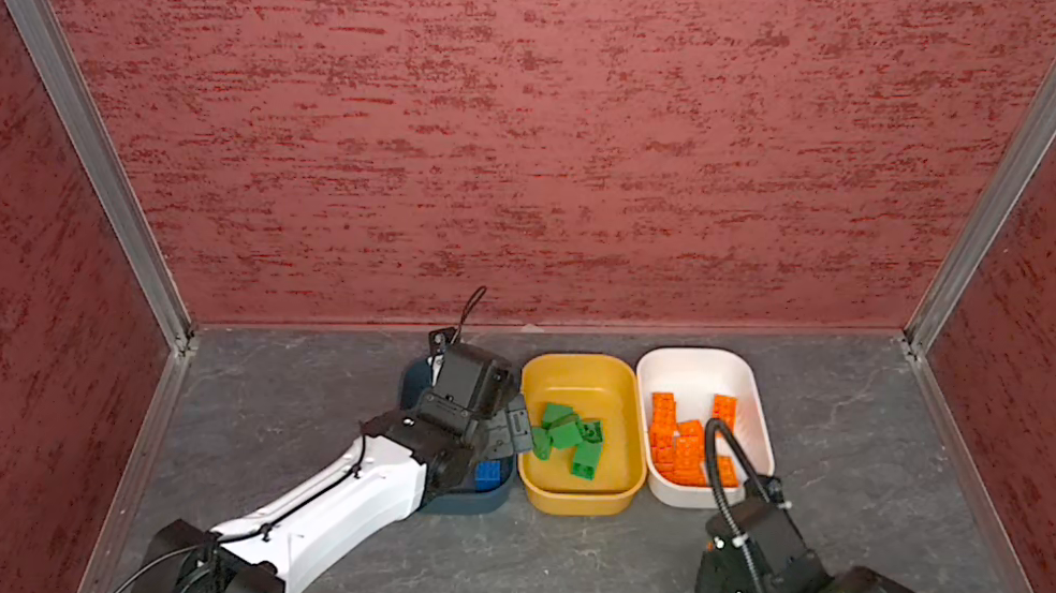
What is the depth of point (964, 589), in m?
0.966
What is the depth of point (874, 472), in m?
1.075
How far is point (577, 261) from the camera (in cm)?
116.2
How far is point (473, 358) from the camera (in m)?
0.702
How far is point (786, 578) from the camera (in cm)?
63.6
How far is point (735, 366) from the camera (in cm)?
112.2
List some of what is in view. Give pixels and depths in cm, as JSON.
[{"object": "yellow plastic bin", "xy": [602, 388], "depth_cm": 113.9}]
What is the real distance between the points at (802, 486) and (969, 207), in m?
0.458
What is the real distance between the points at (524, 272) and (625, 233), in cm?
16.6
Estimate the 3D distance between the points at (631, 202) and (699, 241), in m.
0.128
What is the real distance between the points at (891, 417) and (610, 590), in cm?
51.0
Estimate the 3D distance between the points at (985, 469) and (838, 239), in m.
0.394
